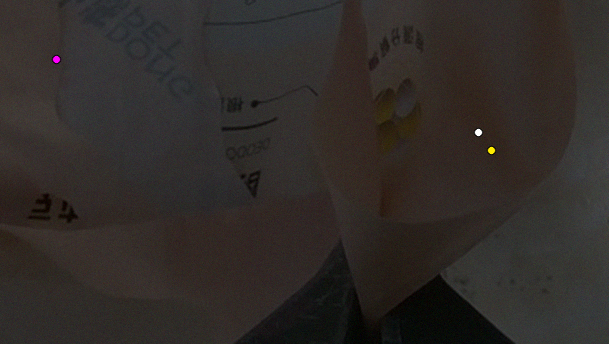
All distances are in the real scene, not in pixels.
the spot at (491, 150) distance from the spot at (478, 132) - 0.005 meters
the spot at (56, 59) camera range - 0.207 meters
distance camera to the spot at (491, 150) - 0.140 meters
